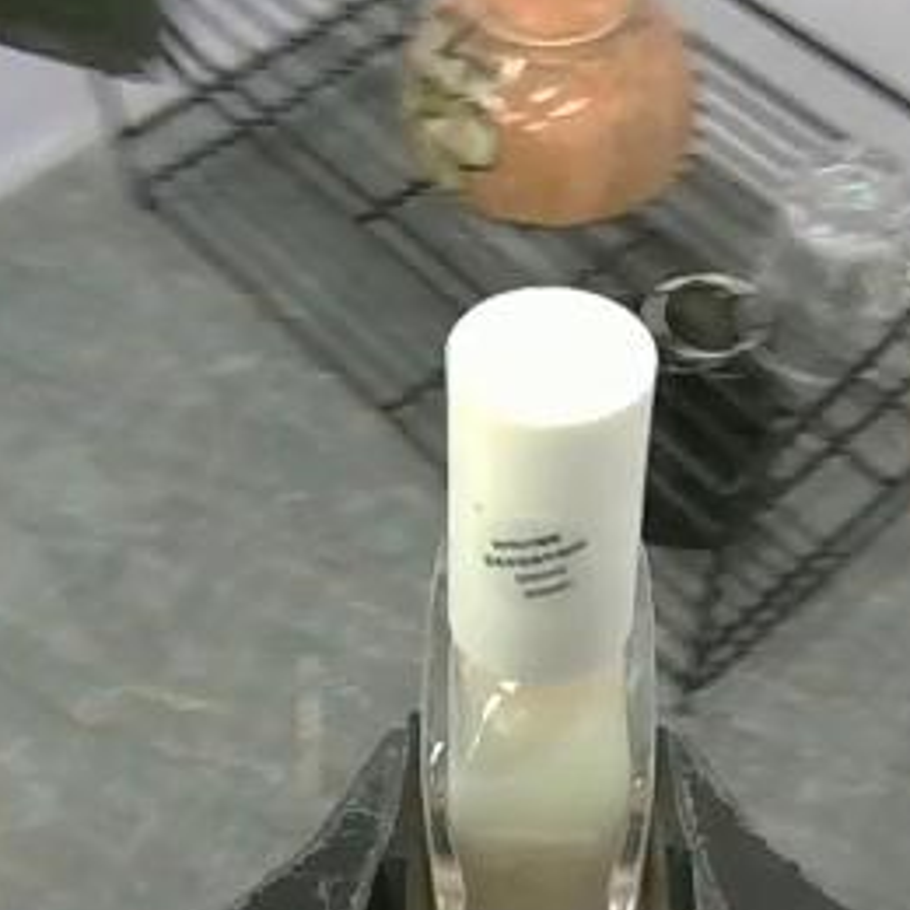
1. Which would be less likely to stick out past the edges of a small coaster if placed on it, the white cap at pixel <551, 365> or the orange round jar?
the white cap
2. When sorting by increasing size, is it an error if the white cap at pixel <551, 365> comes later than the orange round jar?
yes
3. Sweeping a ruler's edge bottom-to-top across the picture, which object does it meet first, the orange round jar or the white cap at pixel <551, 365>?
the white cap
